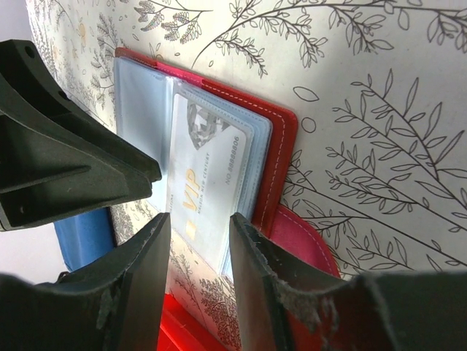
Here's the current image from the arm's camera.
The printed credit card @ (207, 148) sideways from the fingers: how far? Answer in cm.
0.4 centimeters to the right
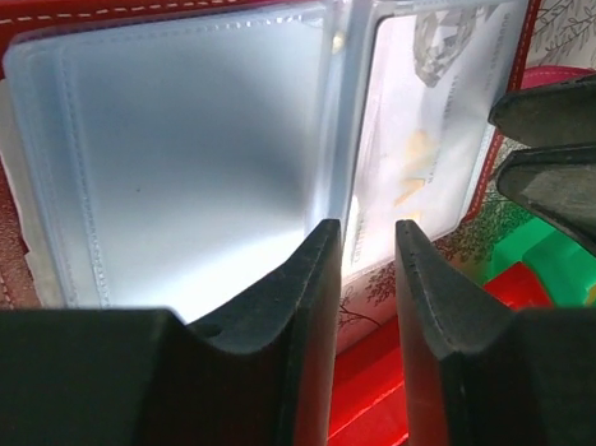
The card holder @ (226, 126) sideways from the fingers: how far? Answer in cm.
3.1 centimeters to the left
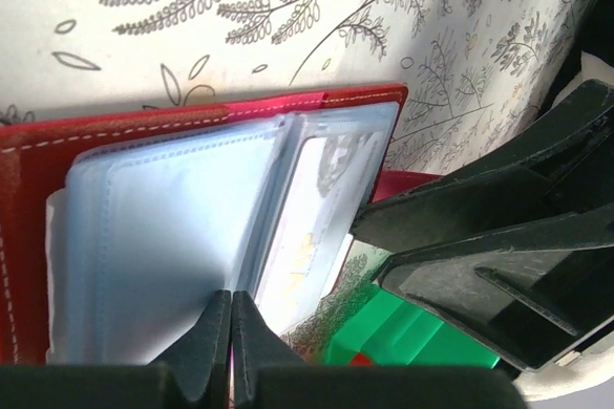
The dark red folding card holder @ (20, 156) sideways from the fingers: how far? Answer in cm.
3.5 centimeters to the left
